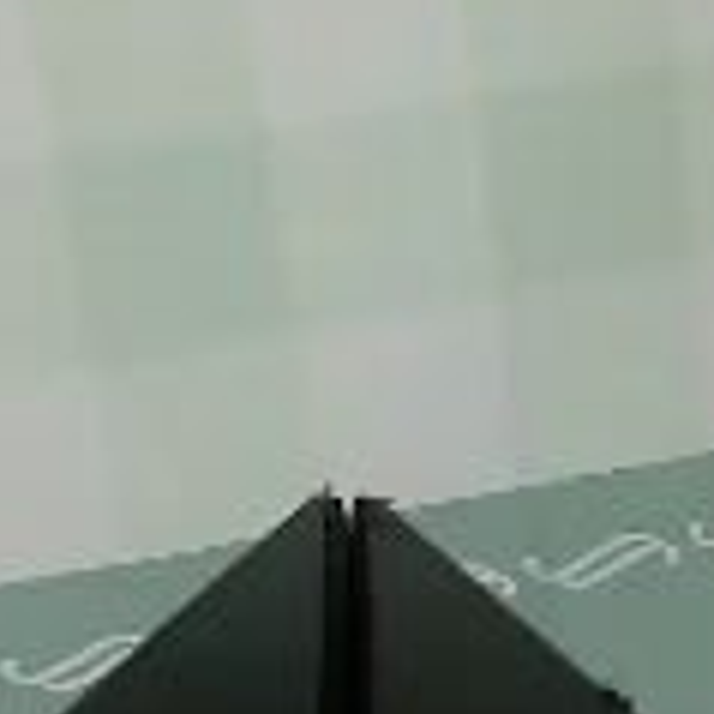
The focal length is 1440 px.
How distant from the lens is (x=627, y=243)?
28.0cm

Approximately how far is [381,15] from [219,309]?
0.063 meters

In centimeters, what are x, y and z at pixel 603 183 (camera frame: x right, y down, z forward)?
(4.7, -3.4, 27.6)

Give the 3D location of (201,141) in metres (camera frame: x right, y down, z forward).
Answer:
(-0.029, -0.040, 0.266)

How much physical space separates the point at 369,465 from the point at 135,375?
4.9 centimetres

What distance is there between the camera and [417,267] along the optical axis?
10.85 inches

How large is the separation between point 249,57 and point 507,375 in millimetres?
79

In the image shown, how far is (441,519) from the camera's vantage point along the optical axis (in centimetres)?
28.9

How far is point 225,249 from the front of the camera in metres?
0.271

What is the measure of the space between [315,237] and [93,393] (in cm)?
5.1

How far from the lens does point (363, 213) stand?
0.272 m

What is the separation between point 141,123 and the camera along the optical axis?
264mm

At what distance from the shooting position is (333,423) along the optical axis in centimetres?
28.1

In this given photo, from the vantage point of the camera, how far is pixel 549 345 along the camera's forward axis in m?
0.282

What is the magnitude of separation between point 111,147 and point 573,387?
0.101 m

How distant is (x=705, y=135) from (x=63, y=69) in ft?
0.399

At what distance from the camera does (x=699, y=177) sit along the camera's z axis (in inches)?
10.96

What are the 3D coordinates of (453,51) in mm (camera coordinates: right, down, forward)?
(18, -57, 267)
